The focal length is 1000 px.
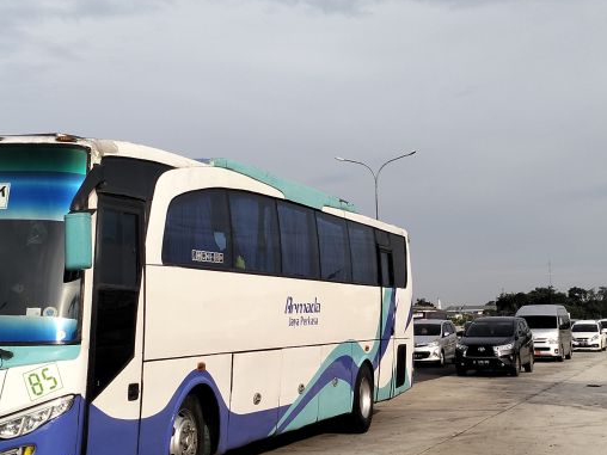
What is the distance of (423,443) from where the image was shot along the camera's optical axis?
44.9 ft

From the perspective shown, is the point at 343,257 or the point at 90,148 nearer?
the point at 90,148

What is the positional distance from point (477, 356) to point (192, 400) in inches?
776

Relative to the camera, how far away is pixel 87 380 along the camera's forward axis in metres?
7.77

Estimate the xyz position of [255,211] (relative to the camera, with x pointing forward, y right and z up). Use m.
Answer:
(11.50, -0.56, 0.18)

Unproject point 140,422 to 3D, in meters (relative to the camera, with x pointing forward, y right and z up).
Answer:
(8.54, -1.39, -1.66)

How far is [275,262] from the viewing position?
12.0 metres

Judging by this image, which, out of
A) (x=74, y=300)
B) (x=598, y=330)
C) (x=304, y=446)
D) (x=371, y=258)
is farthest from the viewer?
(x=598, y=330)

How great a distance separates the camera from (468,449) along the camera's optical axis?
1295cm

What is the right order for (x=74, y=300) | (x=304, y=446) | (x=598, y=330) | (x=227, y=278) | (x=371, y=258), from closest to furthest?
1. (x=74, y=300)
2. (x=227, y=278)
3. (x=304, y=446)
4. (x=371, y=258)
5. (x=598, y=330)

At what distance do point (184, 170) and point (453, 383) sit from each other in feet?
57.2

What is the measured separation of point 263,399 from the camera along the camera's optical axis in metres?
11.4

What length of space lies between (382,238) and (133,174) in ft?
30.2

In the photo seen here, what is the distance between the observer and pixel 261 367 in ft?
37.4

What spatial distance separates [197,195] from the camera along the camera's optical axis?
32.7 feet

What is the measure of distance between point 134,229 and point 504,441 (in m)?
7.34

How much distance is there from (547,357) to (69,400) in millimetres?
33730

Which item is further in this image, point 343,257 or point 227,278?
point 343,257

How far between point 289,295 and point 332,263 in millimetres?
2070

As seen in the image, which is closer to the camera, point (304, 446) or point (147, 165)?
point (147, 165)

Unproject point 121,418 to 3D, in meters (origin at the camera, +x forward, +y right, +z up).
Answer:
(8.25, -1.50, -1.57)

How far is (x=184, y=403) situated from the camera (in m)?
9.60

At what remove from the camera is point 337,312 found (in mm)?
14337
